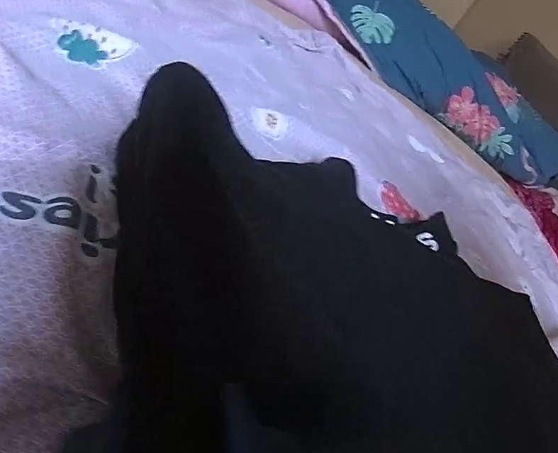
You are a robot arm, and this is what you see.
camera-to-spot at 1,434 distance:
4 in.
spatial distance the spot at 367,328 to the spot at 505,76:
74 in.
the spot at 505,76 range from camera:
65 in.
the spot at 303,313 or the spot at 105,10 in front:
The spot at 303,313.
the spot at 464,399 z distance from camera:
9 in.
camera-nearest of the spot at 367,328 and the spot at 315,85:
The spot at 367,328.
